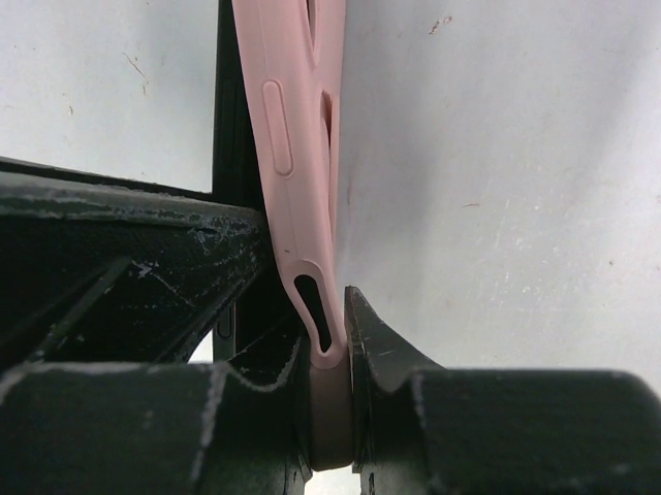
Point [454, 389] sits 3.4 centimeters from the camera.
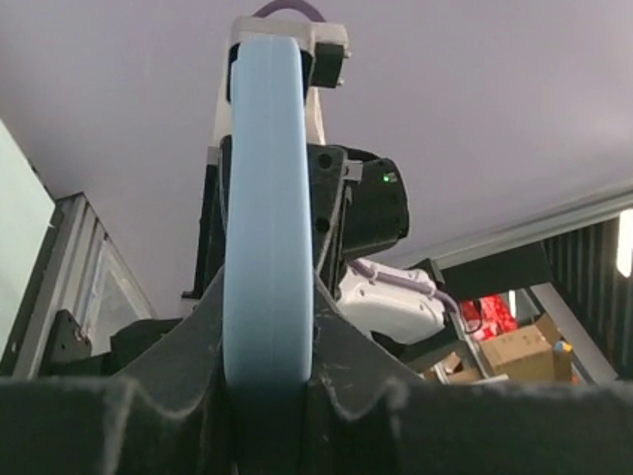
Point [99, 374] sits 58.3 centimeters from the camera.
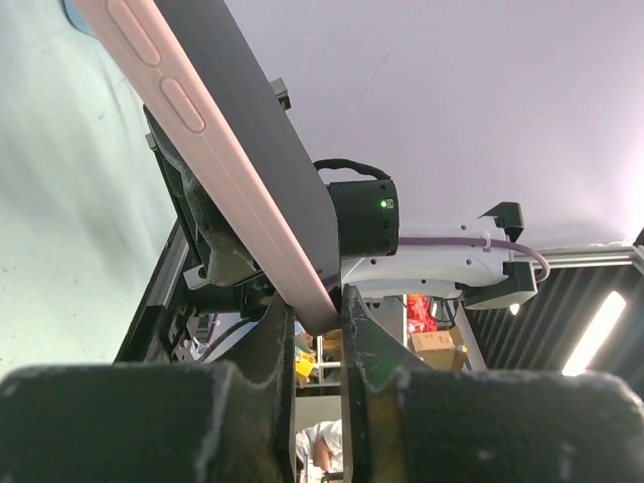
Point [316, 187] sits 15.5 centimeters from the camera.
